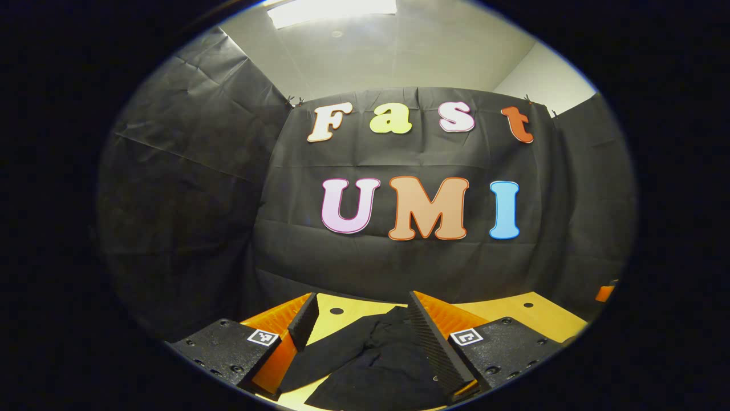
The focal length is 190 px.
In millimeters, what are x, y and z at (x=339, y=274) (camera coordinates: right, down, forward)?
(-120, 349, 781)

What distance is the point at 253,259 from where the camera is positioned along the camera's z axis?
0.862 metres

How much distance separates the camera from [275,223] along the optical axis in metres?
0.904

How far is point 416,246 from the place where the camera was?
71.8 cm

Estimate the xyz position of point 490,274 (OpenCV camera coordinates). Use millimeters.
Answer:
(559, 337, 608)

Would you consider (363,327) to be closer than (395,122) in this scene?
Yes

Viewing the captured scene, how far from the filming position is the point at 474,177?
0.675 metres

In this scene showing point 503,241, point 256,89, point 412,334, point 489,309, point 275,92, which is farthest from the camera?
point 275,92

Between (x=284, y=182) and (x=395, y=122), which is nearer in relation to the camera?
(x=395, y=122)

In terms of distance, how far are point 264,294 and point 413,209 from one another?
100.7 centimetres

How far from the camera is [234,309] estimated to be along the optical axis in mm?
602

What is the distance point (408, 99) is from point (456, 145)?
16.61 inches

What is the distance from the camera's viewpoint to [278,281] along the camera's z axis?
0.840 metres

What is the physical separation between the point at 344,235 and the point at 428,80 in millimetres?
1084

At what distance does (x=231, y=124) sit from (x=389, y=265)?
107.8cm

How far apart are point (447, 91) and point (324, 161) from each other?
0.851 meters

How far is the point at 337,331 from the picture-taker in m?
0.421

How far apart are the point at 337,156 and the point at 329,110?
0.426m

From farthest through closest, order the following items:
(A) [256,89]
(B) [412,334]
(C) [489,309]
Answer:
1. (A) [256,89]
2. (C) [489,309]
3. (B) [412,334]

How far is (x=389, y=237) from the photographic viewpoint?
749 millimetres

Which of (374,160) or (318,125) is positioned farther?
(318,125)

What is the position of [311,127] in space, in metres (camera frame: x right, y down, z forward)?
(-0.348, -0.590, 1.029)

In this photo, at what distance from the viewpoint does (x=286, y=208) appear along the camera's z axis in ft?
3.066
